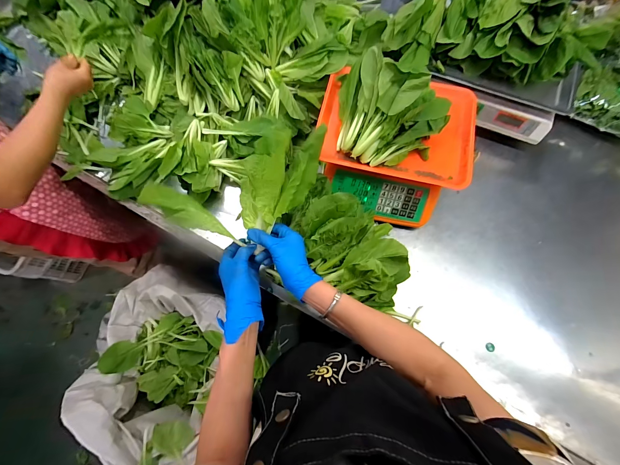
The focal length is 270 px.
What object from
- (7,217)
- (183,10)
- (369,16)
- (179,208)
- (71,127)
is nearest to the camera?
(179,208)

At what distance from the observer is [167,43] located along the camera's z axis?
1.881 feet

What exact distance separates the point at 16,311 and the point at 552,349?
212.1cm

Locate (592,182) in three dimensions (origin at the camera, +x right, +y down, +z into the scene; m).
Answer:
(0.703, -0.125, 0.675)

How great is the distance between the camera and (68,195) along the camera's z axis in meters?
0.694

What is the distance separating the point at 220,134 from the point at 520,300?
733 mm

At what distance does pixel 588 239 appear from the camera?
23.75 inches

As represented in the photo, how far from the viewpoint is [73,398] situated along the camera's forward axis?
2.130 feet

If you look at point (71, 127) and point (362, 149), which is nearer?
point (362, 149)

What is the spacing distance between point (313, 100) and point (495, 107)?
404mm

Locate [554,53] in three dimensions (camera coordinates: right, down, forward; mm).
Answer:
(483, -353, 536)

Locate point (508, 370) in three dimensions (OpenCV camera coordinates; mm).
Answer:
(369, 257, 505)

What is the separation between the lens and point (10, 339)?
134.1 cm

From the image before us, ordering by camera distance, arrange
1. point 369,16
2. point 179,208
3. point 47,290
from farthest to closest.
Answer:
1. point 47,290
2. point 369,16
3. point 179,208

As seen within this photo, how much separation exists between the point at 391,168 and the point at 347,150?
9.1 centimetres

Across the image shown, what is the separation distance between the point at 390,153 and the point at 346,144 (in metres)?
0.086

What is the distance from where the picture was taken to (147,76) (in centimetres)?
65.0

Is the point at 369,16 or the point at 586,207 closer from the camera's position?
the point at 586,207

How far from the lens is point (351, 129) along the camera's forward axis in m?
0.495

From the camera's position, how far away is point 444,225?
607 millimetres

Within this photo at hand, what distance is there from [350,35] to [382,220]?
46.2cm

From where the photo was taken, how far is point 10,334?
1337 mm

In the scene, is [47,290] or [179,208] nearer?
[179,208]
